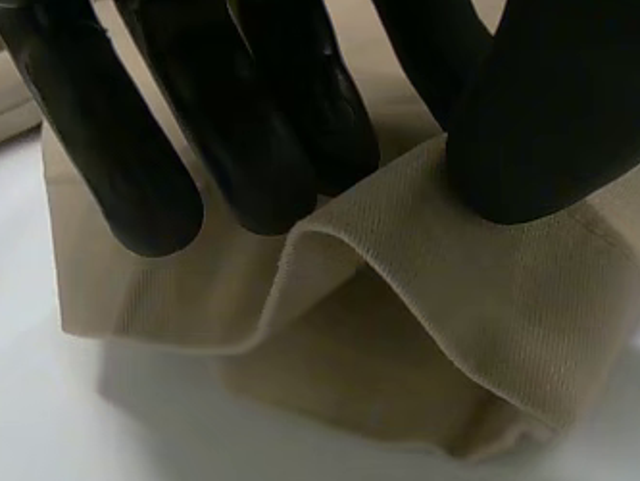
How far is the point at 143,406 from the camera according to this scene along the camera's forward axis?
17.7 centimetres

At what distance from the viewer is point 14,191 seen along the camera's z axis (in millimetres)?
291

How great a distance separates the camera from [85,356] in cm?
19.8

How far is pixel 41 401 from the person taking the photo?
0.190 metres

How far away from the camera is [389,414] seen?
151 millimetres

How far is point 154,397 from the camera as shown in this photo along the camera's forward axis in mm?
178

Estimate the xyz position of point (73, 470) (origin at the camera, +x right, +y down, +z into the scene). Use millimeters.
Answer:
(-54, 51, 169)

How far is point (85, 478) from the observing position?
0.544ft

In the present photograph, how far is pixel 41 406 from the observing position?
0.189 metres

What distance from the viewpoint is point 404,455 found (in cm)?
14.4
